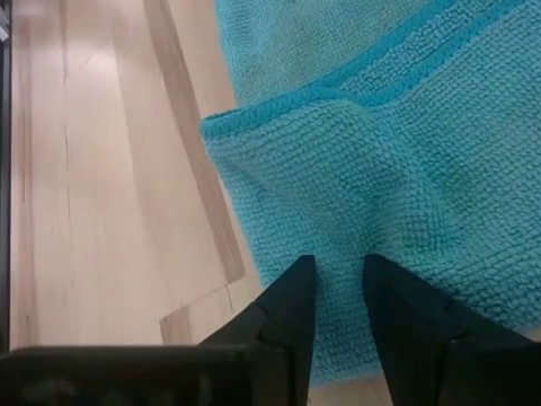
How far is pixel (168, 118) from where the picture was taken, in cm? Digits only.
17.2

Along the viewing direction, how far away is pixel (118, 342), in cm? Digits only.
15.1

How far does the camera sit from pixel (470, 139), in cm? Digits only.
9.6

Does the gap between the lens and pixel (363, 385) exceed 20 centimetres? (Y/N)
N

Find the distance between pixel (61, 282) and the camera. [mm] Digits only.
181

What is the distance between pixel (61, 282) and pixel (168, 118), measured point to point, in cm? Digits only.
9.3

